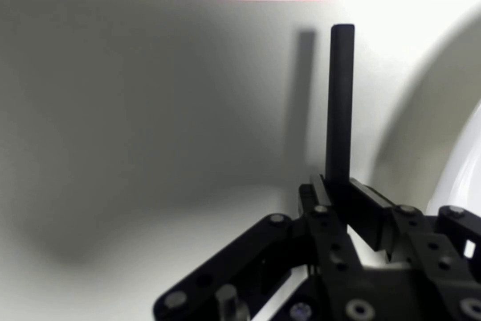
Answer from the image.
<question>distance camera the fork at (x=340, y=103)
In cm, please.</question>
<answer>~14.4 centimetres</answer>
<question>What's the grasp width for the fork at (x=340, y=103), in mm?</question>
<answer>~11 millimetres</answer>
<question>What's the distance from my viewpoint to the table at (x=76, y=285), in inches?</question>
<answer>~7.6 inches</answer>
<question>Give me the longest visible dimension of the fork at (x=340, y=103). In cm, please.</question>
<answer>~7.4 centimetres</answer>
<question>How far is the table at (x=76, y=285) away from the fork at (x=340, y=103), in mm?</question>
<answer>~196 millimetres</answer>
